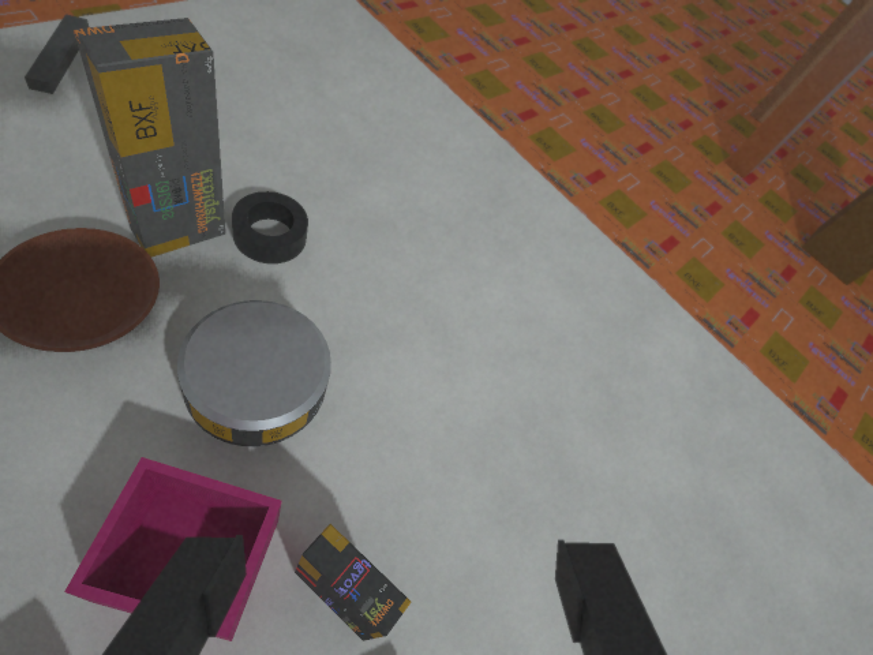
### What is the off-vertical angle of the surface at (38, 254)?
36°.

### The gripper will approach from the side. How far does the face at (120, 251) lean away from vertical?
36°.

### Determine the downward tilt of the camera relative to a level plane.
55°.

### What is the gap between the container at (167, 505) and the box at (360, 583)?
1.8 cm.

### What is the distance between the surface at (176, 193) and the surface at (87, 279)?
7.8 cm.

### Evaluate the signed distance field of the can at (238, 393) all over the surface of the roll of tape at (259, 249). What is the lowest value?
5.2 cm.

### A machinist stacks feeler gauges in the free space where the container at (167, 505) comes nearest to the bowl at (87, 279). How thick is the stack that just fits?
7.6 cm.

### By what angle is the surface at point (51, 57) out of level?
0°.

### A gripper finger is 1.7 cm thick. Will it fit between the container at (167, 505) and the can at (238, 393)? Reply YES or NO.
YES.

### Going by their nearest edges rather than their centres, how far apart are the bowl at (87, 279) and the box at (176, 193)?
0.9 cm.

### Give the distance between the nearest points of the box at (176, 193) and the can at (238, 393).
7.3 cm.

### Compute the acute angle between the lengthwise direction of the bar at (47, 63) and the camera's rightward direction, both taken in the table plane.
89°.

